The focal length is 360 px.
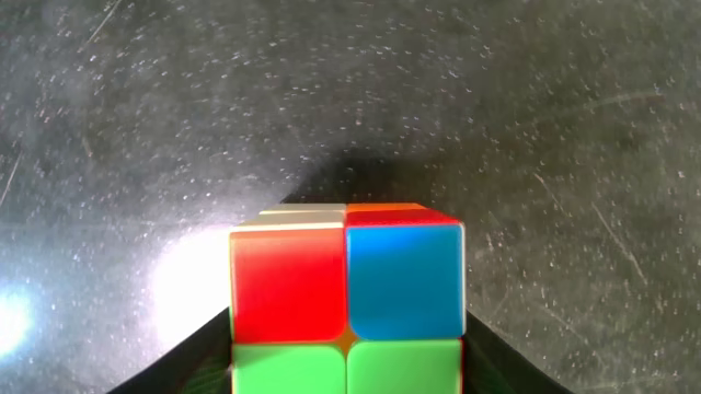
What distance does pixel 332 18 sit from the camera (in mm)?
126

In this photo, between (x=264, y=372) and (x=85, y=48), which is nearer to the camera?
(x=264, y=372)

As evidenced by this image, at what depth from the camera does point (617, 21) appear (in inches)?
4.96

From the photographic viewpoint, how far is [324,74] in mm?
127

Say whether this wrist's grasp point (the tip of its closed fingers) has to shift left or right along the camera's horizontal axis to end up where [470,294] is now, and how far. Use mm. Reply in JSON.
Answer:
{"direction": "right", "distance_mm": 44}

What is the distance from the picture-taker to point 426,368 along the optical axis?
80 mm

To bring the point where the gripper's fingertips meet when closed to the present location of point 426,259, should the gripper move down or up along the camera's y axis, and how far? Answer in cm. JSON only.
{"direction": "up", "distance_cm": 1.7}

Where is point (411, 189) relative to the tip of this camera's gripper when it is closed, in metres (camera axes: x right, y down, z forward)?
(0.022, -0.034, 0.030)

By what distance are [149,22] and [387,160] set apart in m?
0.098

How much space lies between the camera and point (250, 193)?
129 millimetres

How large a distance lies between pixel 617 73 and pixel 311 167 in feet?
0.375

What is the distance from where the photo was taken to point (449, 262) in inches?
3.12

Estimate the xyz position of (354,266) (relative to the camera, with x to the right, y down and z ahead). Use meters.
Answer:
(0.001, 0.014, 0.079)

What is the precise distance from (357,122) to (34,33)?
0.119m

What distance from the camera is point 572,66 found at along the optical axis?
0.127 m

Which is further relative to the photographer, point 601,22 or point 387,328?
point 601,22

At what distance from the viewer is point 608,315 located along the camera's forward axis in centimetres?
13.2

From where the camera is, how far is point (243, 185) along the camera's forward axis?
12.9 cm

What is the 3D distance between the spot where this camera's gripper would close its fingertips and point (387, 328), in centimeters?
2.2

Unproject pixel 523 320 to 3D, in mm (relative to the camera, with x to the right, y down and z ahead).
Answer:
(64, 44, 132)

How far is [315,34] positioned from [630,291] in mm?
148

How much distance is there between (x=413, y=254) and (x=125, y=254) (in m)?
0.109

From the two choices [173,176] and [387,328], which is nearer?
[387,328]

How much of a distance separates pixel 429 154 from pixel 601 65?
0.069m

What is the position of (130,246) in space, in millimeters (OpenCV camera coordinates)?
(-79, 17, 130)
